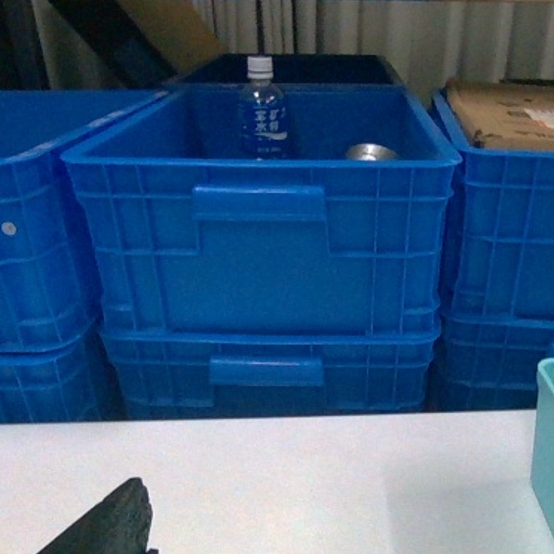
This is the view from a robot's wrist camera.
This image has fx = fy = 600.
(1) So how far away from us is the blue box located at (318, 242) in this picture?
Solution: about 19.4 inches
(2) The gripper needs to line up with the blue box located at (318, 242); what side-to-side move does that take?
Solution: left: 1.2 inches
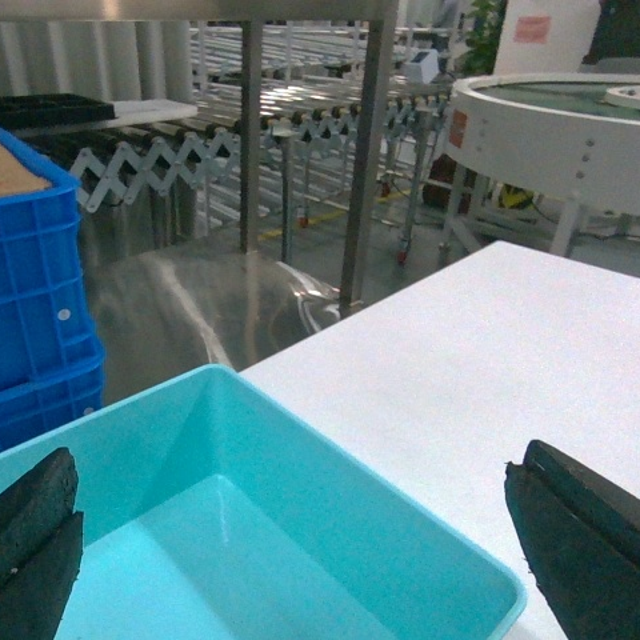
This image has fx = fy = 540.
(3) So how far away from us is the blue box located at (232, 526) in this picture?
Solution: about 15.1 inches
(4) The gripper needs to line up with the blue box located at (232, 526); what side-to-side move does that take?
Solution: left: 0.9 inches
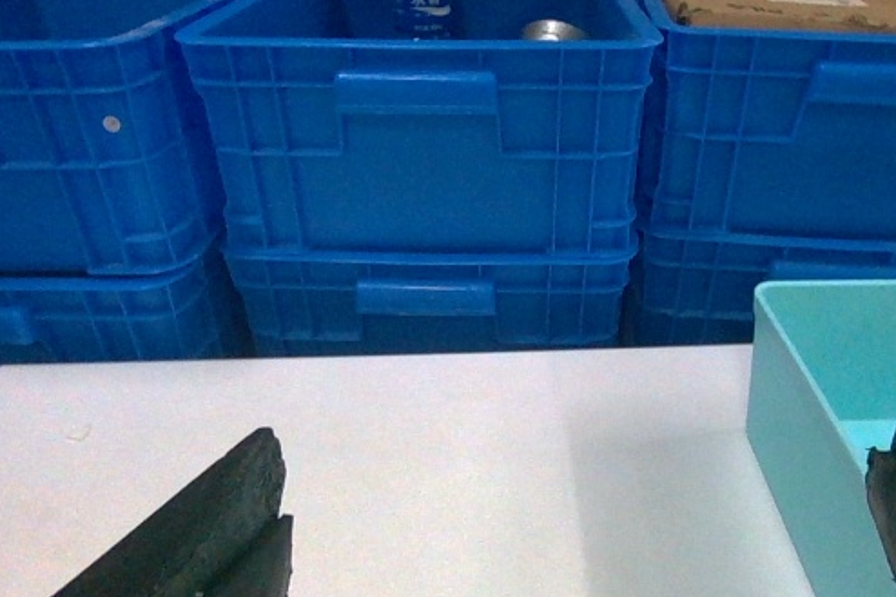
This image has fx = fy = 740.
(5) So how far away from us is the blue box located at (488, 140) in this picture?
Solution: about 19.5 inches
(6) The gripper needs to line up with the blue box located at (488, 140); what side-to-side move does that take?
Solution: left: 1.2 inches
